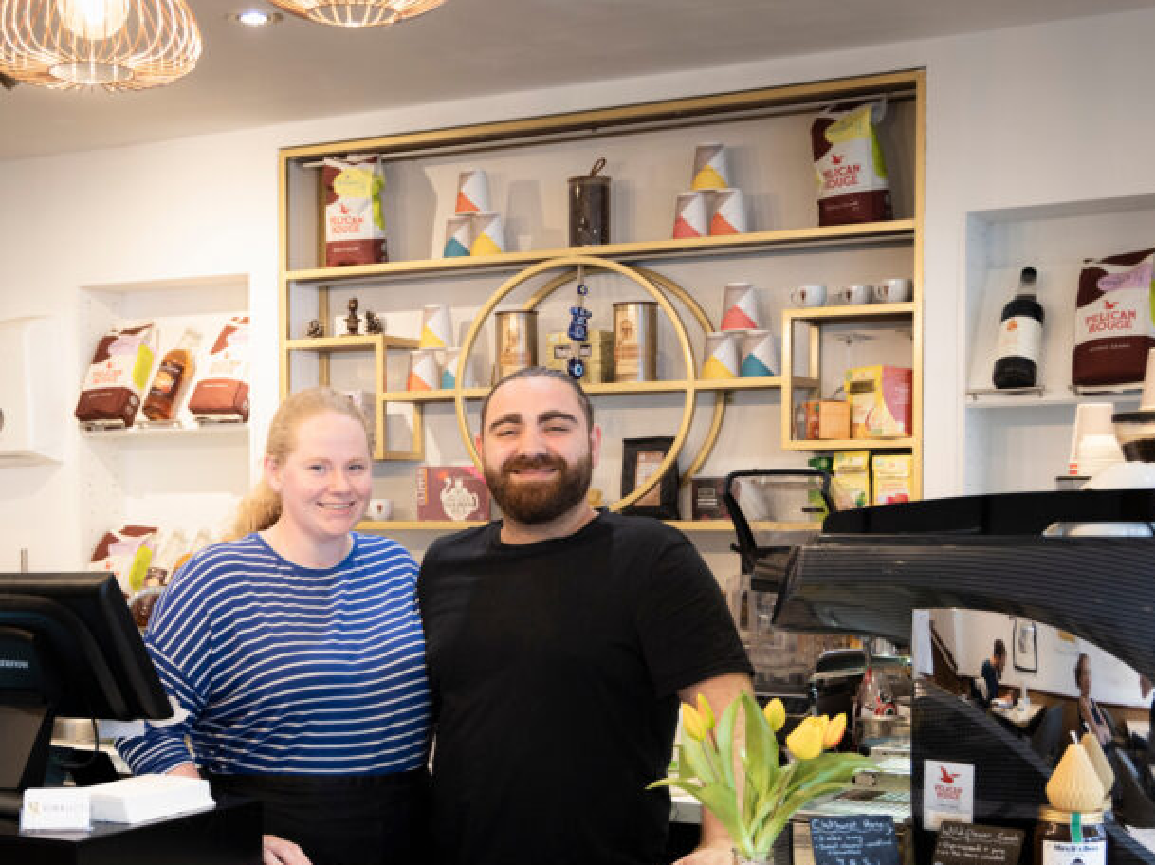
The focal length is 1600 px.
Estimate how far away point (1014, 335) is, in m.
4.57
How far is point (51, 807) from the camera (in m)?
2.18
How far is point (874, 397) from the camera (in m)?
4.73
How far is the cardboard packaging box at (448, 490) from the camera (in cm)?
535.9
